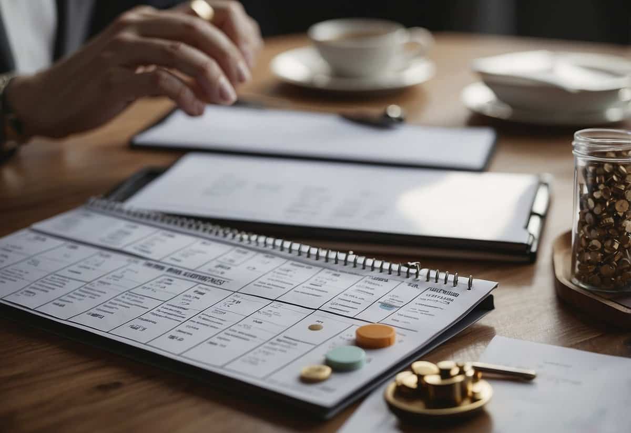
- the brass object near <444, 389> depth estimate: 50.3 cm
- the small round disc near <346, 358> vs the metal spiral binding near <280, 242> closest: The small round disc
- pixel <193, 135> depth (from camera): 89.7 cm
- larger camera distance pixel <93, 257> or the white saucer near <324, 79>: The white saucer near <324, 79>
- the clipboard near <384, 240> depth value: 67.2 cm
